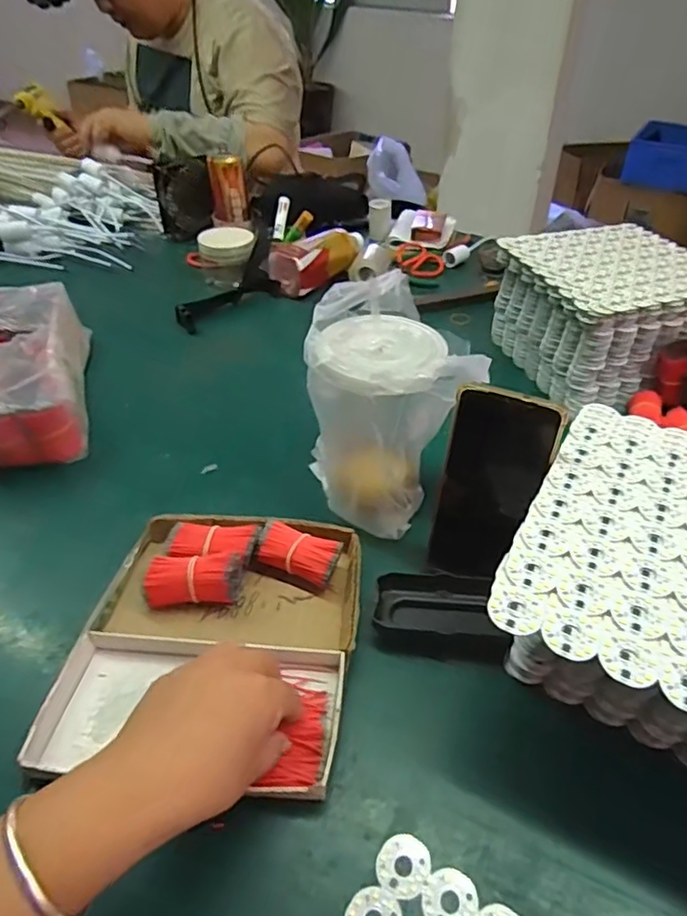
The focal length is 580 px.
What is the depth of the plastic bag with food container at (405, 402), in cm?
51.8
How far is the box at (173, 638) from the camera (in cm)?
42.4
